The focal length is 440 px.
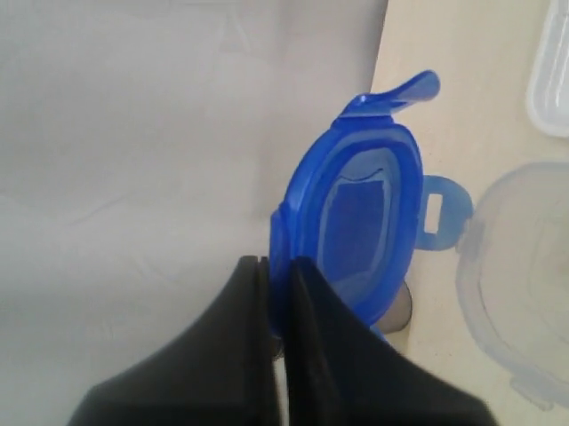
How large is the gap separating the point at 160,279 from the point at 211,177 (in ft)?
0.40

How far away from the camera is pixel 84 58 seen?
397mm

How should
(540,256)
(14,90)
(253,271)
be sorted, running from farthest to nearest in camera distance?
(14,90), (540,256), (253,271)

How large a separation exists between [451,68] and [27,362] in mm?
487

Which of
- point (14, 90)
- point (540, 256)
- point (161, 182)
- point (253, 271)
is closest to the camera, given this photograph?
point (253, 271)

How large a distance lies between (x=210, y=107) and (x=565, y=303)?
0.35 metres

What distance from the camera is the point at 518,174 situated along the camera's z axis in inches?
13.19

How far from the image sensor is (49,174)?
0.40 m

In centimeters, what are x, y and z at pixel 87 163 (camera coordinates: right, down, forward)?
(-18.3, -2.8, 41.4)

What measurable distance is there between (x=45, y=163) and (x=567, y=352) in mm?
440

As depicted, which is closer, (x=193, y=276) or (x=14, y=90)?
(x=14, y=90)

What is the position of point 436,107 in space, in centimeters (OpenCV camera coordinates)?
(14.6, -8.1, 41.7)

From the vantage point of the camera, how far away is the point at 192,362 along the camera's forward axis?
0.07 metres

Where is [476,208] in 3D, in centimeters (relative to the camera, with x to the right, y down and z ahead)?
(16.1, 1.2, 36.8)

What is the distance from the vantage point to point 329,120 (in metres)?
0.51

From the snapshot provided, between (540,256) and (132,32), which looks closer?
(540,256)

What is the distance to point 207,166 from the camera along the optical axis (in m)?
0.46

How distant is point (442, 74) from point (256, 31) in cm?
19.0

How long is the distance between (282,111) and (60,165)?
0.747 ft

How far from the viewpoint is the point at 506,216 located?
0.34 meters

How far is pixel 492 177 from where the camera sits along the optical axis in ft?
1.17

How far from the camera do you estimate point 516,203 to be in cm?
33.6
